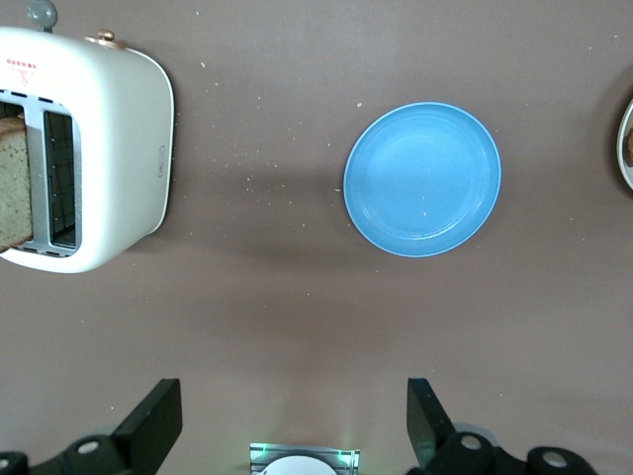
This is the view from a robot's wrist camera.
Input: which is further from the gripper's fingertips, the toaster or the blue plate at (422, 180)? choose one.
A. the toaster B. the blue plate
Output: B
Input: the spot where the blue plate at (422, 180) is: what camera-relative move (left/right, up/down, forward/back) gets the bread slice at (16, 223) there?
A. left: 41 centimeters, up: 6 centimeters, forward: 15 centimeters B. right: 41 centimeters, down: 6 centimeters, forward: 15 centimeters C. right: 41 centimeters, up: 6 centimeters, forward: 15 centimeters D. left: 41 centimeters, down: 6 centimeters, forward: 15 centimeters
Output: C
